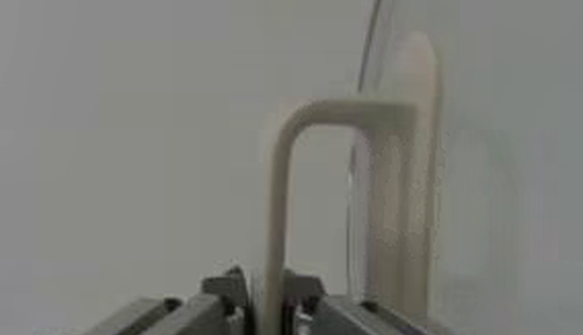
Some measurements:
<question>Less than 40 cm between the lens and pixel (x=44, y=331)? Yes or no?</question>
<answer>no</answer>
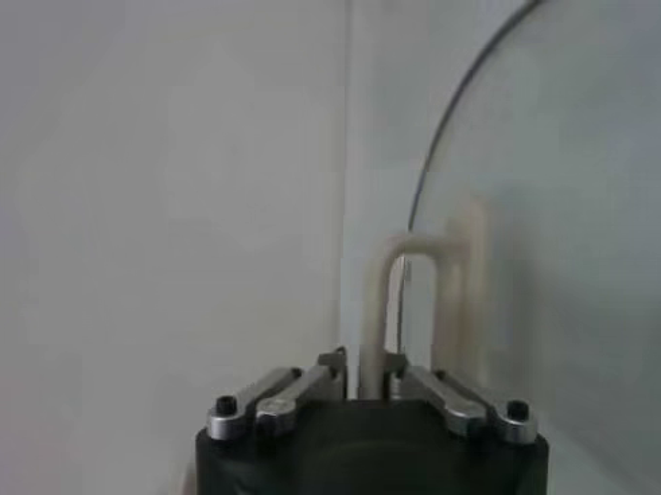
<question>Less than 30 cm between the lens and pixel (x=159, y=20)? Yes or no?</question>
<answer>no</answer>
